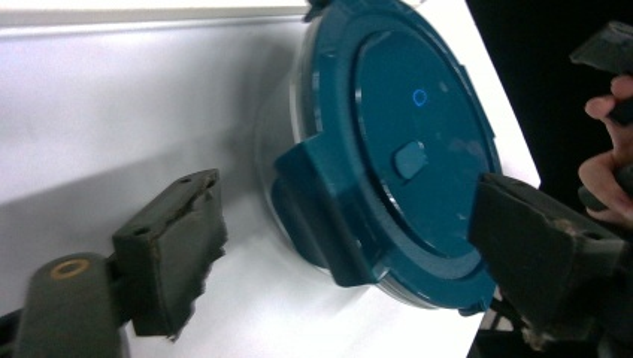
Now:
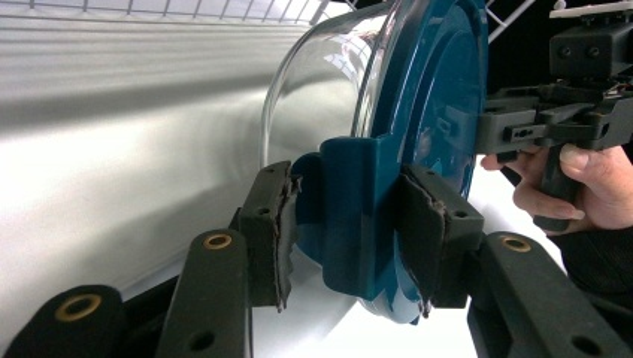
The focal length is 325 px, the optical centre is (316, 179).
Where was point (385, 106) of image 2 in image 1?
moved
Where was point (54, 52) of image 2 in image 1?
out of view
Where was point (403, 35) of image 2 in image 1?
moved
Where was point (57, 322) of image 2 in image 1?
on the gripper
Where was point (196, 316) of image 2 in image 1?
on the gripper
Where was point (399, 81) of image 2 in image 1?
moved
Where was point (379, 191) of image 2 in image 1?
moved
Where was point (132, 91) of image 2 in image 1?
out of view
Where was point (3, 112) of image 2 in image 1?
out of view
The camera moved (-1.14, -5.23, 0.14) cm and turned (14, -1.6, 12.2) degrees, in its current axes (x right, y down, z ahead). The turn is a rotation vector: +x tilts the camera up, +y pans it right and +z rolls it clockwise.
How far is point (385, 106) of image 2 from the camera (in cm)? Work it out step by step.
In image 1: it moved, so can't triangulate
Depth by eye ~ 9.6 cm
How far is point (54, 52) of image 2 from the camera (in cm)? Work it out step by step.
In image 1: out of view, so can't triangulate
Depth by eye ~ 16.6 cm
